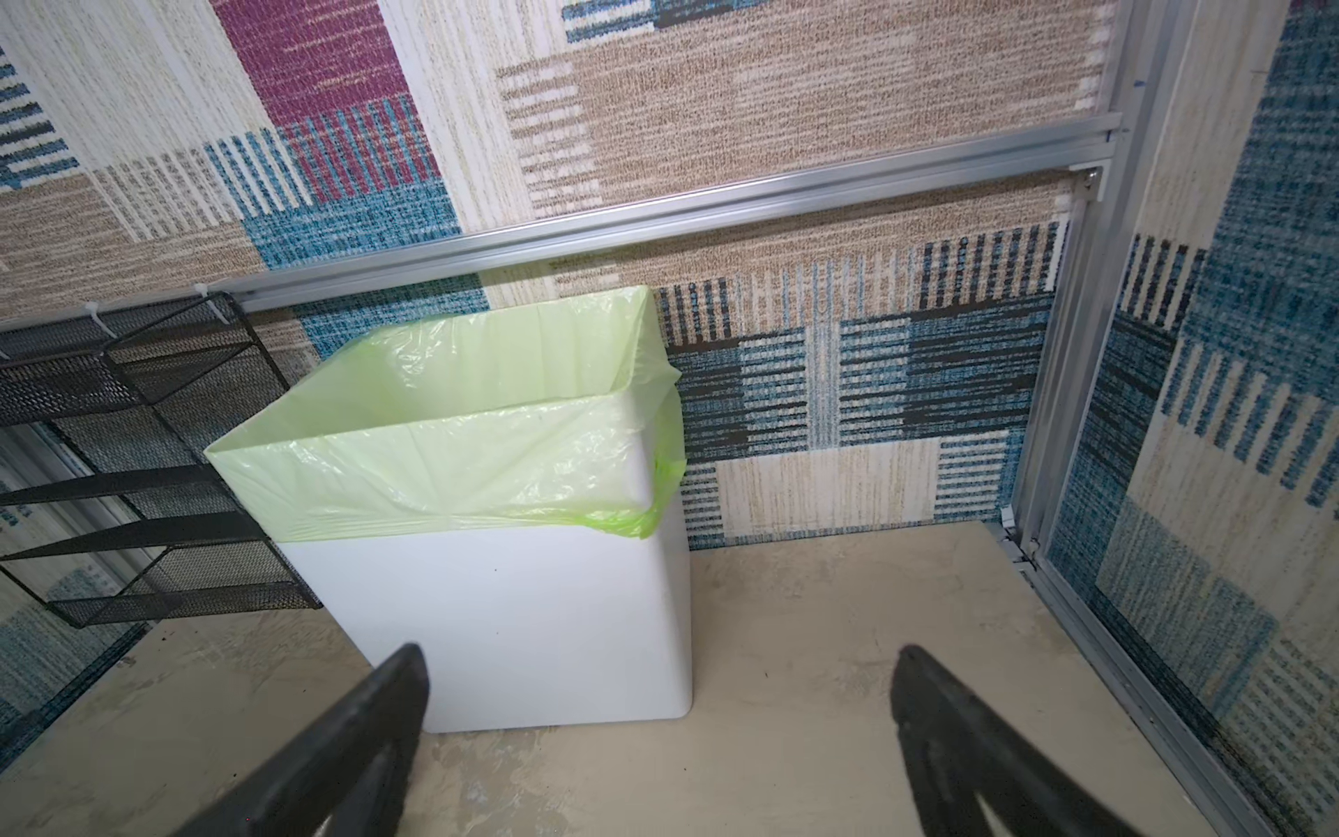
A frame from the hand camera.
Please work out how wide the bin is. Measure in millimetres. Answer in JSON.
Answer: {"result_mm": 283}
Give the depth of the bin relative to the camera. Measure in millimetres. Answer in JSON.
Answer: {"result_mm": 293}
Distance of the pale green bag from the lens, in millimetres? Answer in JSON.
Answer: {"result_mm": 275}
